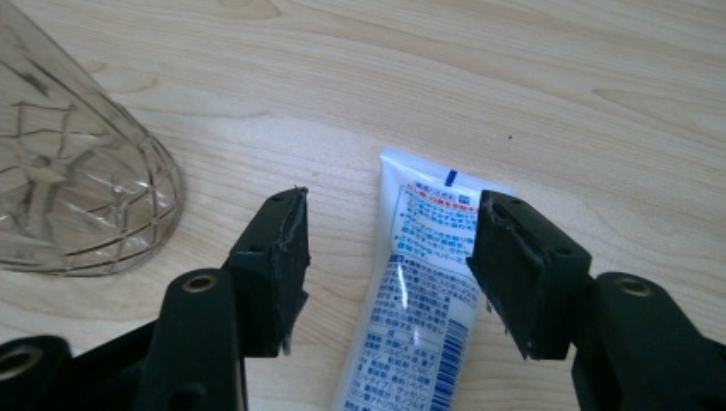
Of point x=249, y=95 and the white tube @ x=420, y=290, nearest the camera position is the white tube @ x=420, y=290.
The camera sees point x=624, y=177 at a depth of 17.1 cm.
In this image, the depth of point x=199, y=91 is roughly 19.4 cm.
